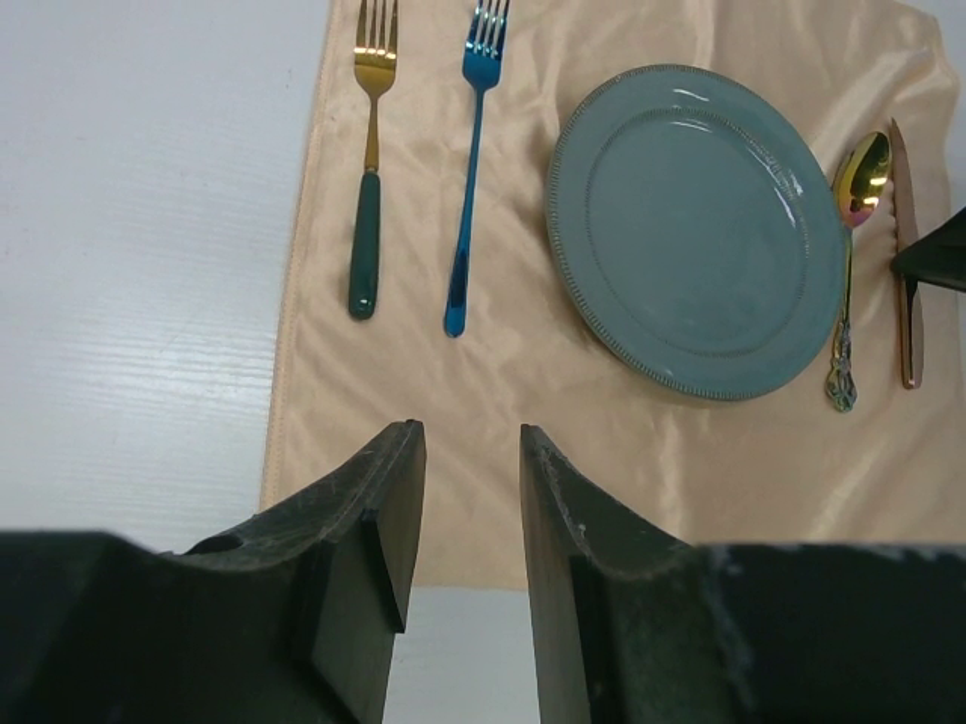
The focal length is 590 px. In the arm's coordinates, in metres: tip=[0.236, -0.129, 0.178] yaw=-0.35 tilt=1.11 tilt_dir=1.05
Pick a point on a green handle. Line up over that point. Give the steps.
Green handle: pixel (364, 270)
Where the gripper would land: (383, 457)
Gap right in the image ≈ -0.015 m
Gap up in the image ≈ 0.097 m
Image right, in the arm's axes = (cos(yaw), sin(yaw)) = (cos(-0.35), sin(-0.35)) = (0.939, -0.343)
Image up, in the arm's axes = (-sin(yaw), cos(yaw)) = (0.343, 0.939)
Move = gap right × image right + gap up × image up = -0.015 × (0.939, -0.343) + 0.097 × (0.343, 0.939) = (0.019, 0.096) m
New position = tip + move = (0.236, -0.129) + (0.019, 0.096) = (0.255, -0.033) m
Distance to move = √(0.019² + 0.096²) = 0.098 m
Lined up already (within 0.02 m)? 0.098 ≥ 0.02, so no
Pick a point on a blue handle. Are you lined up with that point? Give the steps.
Blue handle: pixel (455, 320)
Where the gripper would land: (383, 457)
Gap right in the image ≈ 0.035 m
Gap up in the image ≈ 0.076 m
Image right, in the arm's axes = (cos(yaw), sin(yaw)) = (cos(-0.35), sin(-0.35)) = (0.939, -0.343)
Image up, in the arm's axes = (-sin(yaw), cos(yaw)) = (0.343, 0.939)
Move = gap right × image right + gap up × image up = 0.035 × (0.939, -0.343) + 0.076 × (0.343, 0.939) = (0.059, 0.059) m
New position = tip + move = (0.236, -0.129) + (0.059, 0.059) = (0.295, -0.070) m
Distance to move = √(0.059² + 0.059²) = 0.083 m
Lined up (within 0.02 m)? 0.083 ≥ 0.02, so no
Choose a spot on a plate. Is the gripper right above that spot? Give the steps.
Plate: pixel (692, 217)
Where the gripper would land: (383, 457)
Gap right in the image ≈ 0.190 m
Gap up in the image ≈ 0.157 m
Image right, in the arm's axes = (cos(yaw), sin(yaw)) = (cos(-0.35), sin(-0.35)) = (0.939, -0.343)
Image up, in the arm's axes = (-sin(yaw), cos(yaw)) = (0.343, 0.939)
Move = gap right × image right + gap up × image up = 0.190 × (0.939, -0.343) + 0.157 × (0.343, 0.939) = (0.232, 0.082) m
New position = tip + move = (0.236, -0.129) + (0.232, 0.082) = (0.468, -0.047) m
Distance to move = √(0.232² + 0.082²) = 0.246 m
Lined up (within 0.02 m)? 0.246 ≥ 0.02, so no
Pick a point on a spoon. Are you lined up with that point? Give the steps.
Spoon: pixel (864, 172)
Where the gripper would land: (383, 457)
Gap right in the image ≈ 0.328 m
Gap up in the image ≈ 0.206 m
Image right, in the arm's axes = (cos(yaw), sin(yaw)) = (cos(-0.35), sin(-0.35)) = (0.939, -0.343)
Image up, in the arm's axes = (-sin(yaw), cos(yaw)) = (0.343, 0.939)
Move = gap right × image right + gap up × image up = 0.328 × (0.939, -0.343) + 0.206 × (0.343, 0.939) = (0.379, 0.081) m
New position = tip + move = (0.236, -0.129) + (0.379, 0.081) = (0.615, -0.048) m
Distance to move = √(0.379² + 0.081²) = 0.388 m
Lined up (within 0.02 m)? 0.388 ≥ 0.02, so no
